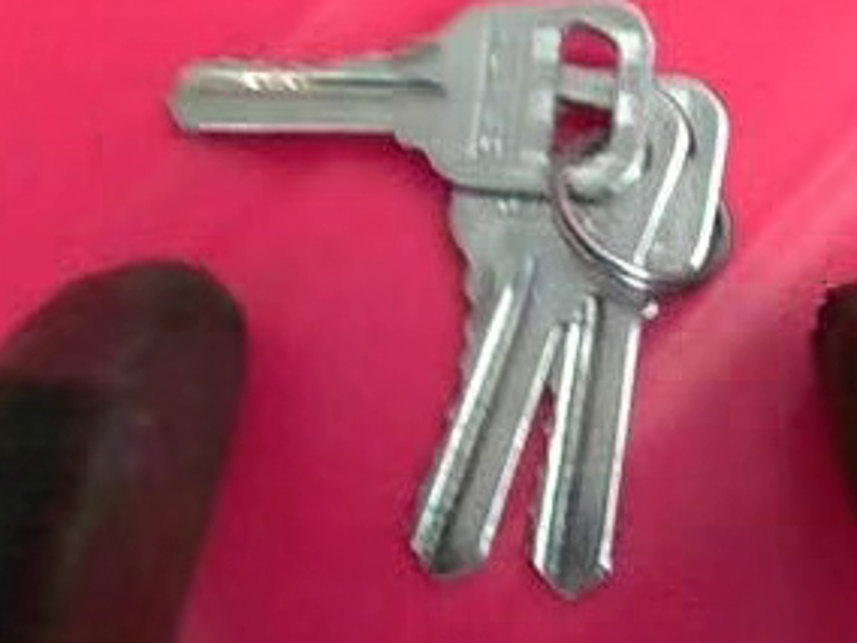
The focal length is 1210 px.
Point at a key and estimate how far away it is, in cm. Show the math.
Pixel: (472, 95)
Endpoints: (170, 98), (650, 98)
Size in the image = 650 - 170 = 480 px
True size ≈ 4.5 cm
Depth = focal length * true size / size in the image = 1210 * 4.5 / 480 = 11.3 cm
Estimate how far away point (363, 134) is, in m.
0.113
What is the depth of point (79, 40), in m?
0.121
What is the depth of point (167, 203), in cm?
11.5
